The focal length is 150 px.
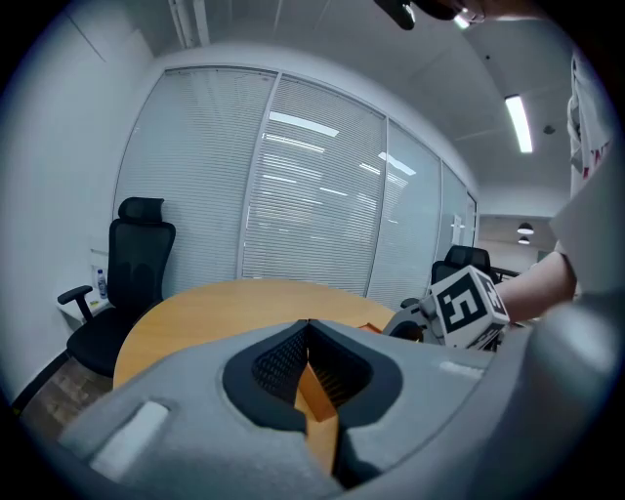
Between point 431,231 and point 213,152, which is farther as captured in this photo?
point 431,231

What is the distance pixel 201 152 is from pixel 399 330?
52.76 inches

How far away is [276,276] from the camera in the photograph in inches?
41.31

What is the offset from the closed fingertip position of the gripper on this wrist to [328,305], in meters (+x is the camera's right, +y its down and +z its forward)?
(0.074, 0.220, 0.567)

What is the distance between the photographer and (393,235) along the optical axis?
1346 millimetres

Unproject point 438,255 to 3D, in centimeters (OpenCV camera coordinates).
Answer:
(181.5, 10.3, 171.8)

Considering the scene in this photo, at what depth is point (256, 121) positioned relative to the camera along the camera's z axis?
0.860 meters

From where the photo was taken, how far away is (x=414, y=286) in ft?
5.197

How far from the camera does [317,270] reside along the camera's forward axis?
1143 mm

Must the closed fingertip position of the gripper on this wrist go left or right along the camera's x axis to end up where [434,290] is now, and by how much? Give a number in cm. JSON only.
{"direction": "right", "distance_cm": 15.2}

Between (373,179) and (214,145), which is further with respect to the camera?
(373,179)

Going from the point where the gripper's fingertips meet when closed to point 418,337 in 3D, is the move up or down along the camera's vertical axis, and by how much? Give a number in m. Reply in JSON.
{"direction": "down", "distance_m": 0.086}

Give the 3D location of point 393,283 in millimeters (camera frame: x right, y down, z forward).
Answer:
(870, 380, 1435)

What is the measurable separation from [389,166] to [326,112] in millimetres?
767

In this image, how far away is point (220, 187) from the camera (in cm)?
86.6

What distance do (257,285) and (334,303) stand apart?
430mm

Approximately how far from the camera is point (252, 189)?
924mm

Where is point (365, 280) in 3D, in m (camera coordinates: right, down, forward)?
(0.506, 0.305, 1.312)

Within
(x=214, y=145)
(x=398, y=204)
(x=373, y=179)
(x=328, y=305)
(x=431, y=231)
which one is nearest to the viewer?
(x=328, y=305)

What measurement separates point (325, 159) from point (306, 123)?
0.342m

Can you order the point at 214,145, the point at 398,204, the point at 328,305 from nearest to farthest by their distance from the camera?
the point at 328,305 → the point at 214,145 → the point at 398,204

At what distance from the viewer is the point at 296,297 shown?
710 millimetres

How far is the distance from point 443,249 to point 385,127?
6.028 feet

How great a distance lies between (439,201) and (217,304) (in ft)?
8.355

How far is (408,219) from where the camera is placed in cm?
140.1

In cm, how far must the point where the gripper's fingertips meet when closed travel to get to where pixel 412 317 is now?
17.6

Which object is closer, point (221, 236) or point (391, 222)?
point (221, 236)
